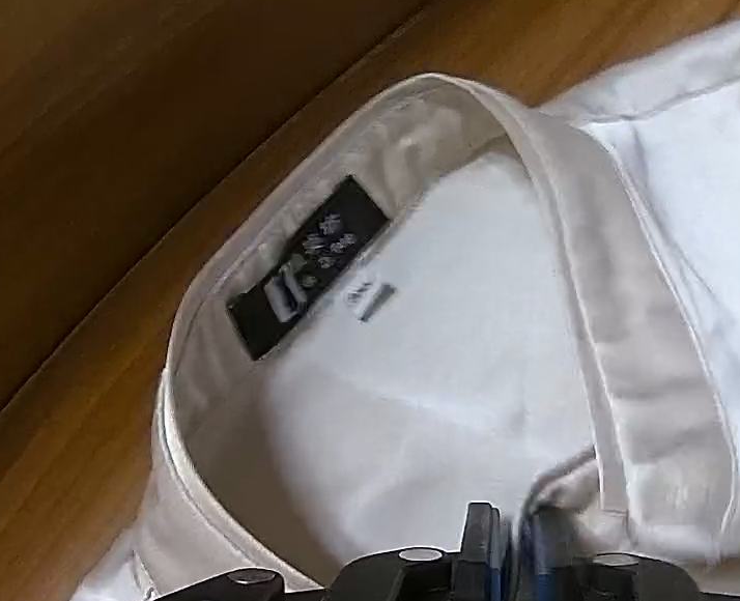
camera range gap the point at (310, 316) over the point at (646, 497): 4.3 cm.
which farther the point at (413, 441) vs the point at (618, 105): The point at (618, 105).
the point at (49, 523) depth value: 18.0 cm.
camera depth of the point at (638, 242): 18.6 cm.
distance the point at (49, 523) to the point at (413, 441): 9.6 cm.
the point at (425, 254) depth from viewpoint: 20.3 cm.
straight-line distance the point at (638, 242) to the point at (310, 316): 8.5 cm.
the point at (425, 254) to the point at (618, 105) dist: 8.0 cm.
